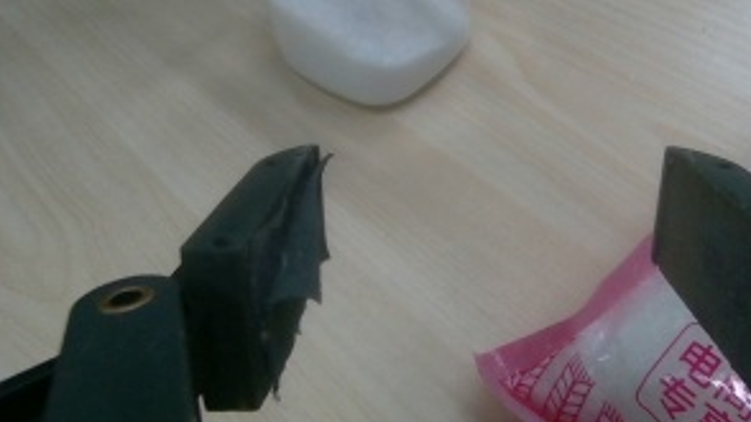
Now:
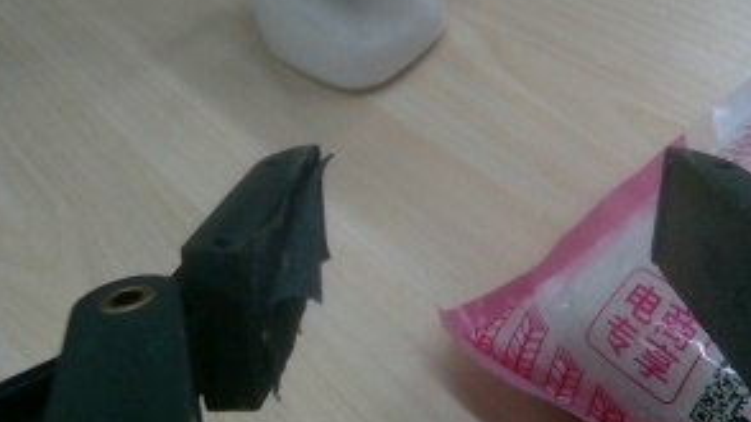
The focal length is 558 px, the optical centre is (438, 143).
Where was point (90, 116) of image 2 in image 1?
[100, 131]
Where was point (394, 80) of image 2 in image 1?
[416, 96]
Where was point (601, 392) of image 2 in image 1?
out of view
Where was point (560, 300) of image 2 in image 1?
[605, 350]
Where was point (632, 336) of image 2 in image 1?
[688, 399]
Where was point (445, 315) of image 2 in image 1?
[480, 360]
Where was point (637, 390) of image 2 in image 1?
out of view
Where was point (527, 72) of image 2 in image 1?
[556, 89]
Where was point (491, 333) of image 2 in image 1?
[529, 382]
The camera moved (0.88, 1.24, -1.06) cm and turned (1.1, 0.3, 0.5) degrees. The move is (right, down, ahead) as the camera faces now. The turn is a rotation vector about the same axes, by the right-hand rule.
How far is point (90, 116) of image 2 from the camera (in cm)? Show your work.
Match in image 1: (100, 131)
Lens distortion: small
With the camera's turn undone = (100, 131) rotated by (-1.1, -0.3, -0.5) degrees = (96, 145)
Disparity in y = 145 - 116 = 29 px
Pixels from centre = 145 - 143 = 2 px
Depth = (focal length · move down - pixels from centre · move ahead) / disparity = (558 · 1.24 - 2 · (-1.06)) / 29 = (691.92 - (-2.12)) / 29 = 694.04 / 29 = 23.9 cm
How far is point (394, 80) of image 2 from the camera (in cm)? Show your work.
Match in image 1: (416, 96)
Lens distortion: small
With the camera's turn undone = (416, 96) rotated by (-1.1, -0.3, -0.5) degrees = (413, 107)
Disparity in y = 107 - 80 = 27 px
Pixels from centre = 107 - 143 = -36 px
Depth = (focal length · move down - pixels from centre · move ahead) / disparity = (558 · 1.24 - (-36) · (-1.06)) / 27 = (691.92 - 38.16) / 27 = 653.76 / 27 = 24.2 cm
